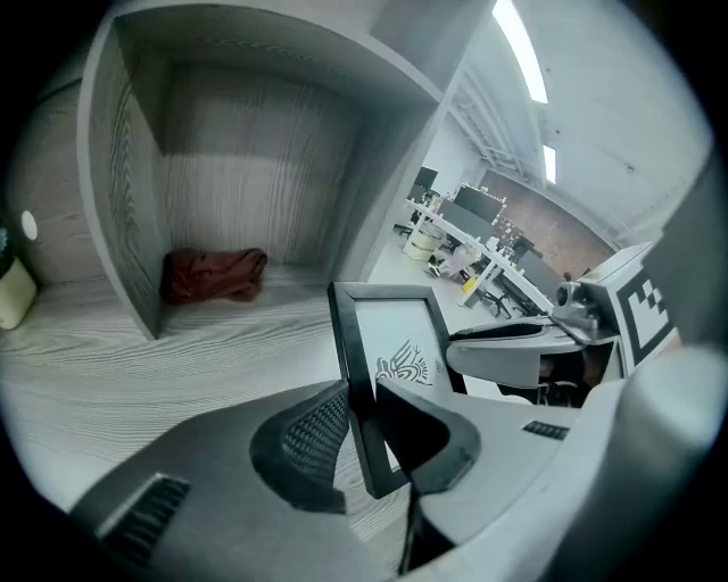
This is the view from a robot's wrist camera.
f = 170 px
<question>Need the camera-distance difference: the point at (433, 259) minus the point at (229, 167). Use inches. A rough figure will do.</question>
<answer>It's 110 in deeper.</answer>
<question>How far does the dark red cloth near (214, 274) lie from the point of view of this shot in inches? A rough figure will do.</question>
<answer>7 in from the camera.</answer>
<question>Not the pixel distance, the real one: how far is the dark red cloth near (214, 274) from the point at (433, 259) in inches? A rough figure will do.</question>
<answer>Estimated: 125 in.</answer>
